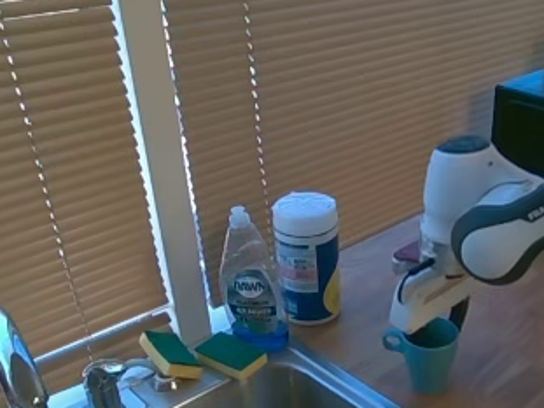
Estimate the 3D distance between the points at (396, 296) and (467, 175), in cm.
19.1
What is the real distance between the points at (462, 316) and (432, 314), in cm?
10.3
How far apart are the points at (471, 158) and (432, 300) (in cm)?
21.1
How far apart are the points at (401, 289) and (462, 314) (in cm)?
18.1
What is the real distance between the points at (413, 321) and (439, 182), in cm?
19.4
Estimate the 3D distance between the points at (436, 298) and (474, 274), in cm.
15.8
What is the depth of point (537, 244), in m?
0.788
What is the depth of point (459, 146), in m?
0.889
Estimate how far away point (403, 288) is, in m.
0.936
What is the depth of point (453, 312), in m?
1.083
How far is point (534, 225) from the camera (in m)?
0.781
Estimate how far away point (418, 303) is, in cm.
95.4
